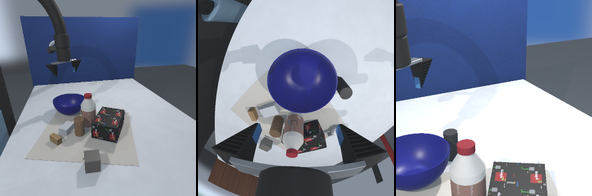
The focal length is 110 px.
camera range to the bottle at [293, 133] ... 27.6 centimetres.
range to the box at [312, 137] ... 32.8 centimetres.
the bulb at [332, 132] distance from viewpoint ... 37.0 centimetres.
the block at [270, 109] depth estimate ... 32.6 centimetres.
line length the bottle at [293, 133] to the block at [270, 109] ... 10.7 centimetres.
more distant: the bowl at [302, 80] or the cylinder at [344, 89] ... The bowl.
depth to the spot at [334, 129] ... 36.7 centimetres.
